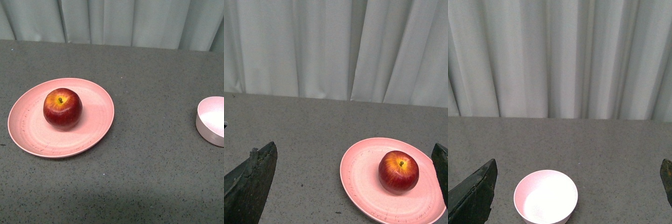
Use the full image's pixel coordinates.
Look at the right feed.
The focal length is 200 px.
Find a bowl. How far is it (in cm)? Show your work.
Location: (545, 199)
Endpoints: (524, 177), (567, 220)
Size in the image = sqrt((567 - 524)**2 + (220 - 177)**2) = 61 px
True size ~ 11.8 cm
Distance from the camera = focal length * true size / size in the image = 200 * 11.8 / 61 = 38.7 cm
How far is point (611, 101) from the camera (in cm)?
68.4
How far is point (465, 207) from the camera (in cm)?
7.1
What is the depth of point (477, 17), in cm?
53.3
